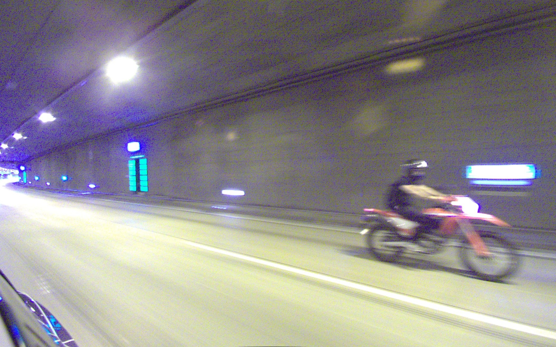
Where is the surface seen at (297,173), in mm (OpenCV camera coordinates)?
(903, 32, 10866)

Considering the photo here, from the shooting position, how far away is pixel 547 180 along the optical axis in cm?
640

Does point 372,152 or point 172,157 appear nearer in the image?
point 372,152

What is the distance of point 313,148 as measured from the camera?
1033 centimetres

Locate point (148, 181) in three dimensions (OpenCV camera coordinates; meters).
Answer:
(-8.12, 0.58, 18.77)

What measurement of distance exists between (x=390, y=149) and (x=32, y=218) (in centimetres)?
1301

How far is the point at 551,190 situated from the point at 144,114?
18.1 meters

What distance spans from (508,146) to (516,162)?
16.9 inches

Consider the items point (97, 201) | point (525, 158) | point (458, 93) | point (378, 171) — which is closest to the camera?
point (525, 158)

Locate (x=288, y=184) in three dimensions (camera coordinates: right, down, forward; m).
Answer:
(0.58, 0.44, 11.11)

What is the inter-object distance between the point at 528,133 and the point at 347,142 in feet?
14.7

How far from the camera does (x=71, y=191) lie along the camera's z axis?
30401mm

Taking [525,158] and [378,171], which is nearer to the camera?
[525,158]

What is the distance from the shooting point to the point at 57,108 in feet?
50.6

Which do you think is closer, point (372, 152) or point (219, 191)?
point (372, 152)

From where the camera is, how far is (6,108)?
15018 mm

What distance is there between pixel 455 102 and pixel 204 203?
36.3 feet

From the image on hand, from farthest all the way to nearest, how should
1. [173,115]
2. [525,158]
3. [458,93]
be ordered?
1. [173,115]
2. [458,93]
3. [525,158]

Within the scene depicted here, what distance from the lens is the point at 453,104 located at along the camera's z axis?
297 inches

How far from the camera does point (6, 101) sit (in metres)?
13.7

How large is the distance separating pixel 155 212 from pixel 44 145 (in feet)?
101

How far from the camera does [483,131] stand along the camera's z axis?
7.15m

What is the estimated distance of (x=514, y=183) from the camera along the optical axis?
22.1 feet
